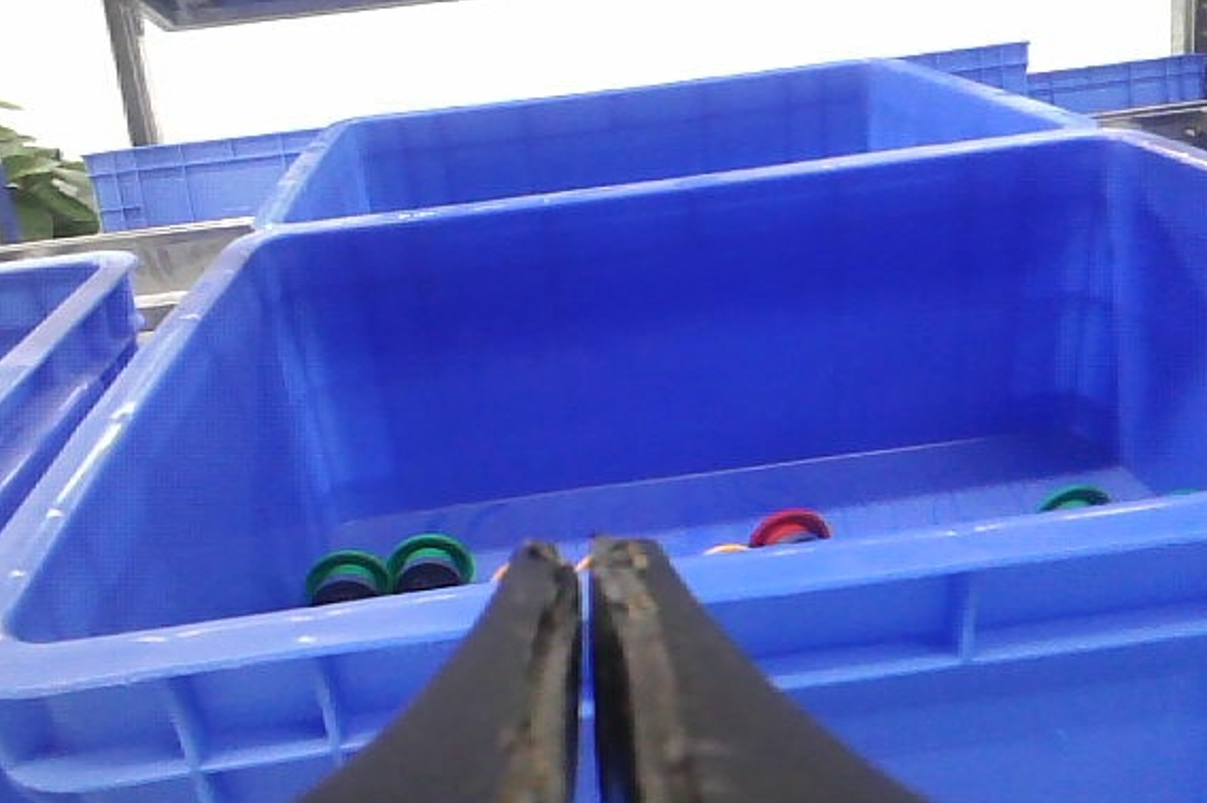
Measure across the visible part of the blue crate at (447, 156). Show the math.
Real size ≈ 42.2 cm
Edges: (288, 175), (1002, 92)
Size in the image = √((1002 − 288)² + (175 − 92)²) = 719 px
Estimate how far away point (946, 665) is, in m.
0.222
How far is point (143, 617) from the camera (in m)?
0.294
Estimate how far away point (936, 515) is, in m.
0.504
